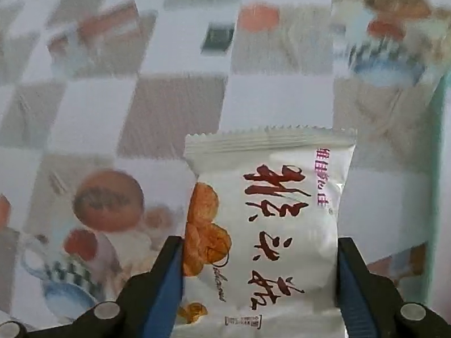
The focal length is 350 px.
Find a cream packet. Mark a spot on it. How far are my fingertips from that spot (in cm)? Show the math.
Where the fingertips would meet: pixel (258, 248), depth ≈ 12.9 cm
Cream packet: pixel (260, 243), depth ≈ 10.8 cm
Forward = object depth - fingertip depth = 10.8 - 12.9 = -2.1 cm
Right of the fingertips ≈ 0.0 cm
Down from the fingertips ≈ -0.8 cm
Straight-line distance = √(forward² + right² + down²) = √((-2.1)² + 0.0² + (-0.8)²) = 2.2 cm
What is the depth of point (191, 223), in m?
0.112
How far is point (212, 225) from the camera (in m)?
0.111
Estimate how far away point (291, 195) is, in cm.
11.2
